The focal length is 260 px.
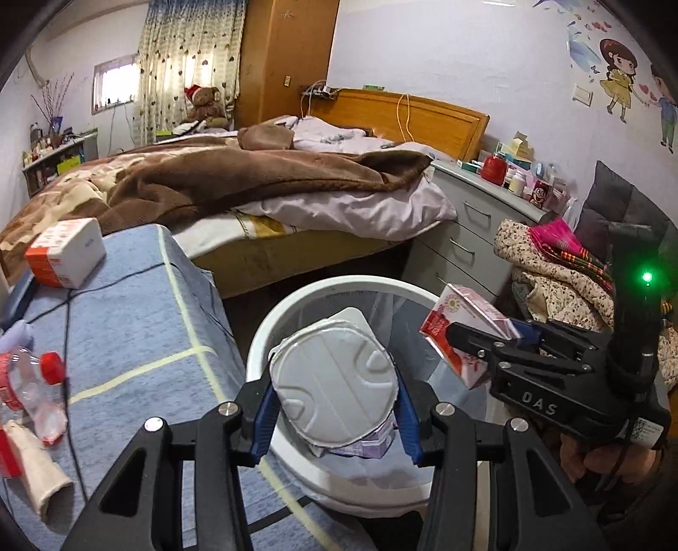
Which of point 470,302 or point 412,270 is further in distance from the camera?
point 412,270

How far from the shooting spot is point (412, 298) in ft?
0.990

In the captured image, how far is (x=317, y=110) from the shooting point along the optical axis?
163.3 cm

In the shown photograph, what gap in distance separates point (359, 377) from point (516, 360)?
96 millimetres

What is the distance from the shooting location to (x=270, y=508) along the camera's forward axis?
0.122m

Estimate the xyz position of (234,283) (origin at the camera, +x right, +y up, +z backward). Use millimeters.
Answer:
(-252, 23, -624)

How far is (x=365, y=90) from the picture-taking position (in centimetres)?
126.1

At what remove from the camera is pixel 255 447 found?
0.215ft

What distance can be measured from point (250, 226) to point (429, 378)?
514 mm

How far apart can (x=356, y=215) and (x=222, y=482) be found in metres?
0.687

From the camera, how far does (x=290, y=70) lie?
141.2 centimetres

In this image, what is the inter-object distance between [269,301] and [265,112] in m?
1.550

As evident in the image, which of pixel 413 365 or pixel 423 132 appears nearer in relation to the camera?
pixel 413 365

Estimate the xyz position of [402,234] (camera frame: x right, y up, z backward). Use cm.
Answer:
(20.0, 17.4, -74.9)

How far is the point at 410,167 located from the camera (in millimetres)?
780

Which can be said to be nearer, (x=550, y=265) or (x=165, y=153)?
(x=550, y=265)

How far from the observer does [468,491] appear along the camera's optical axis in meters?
0.043
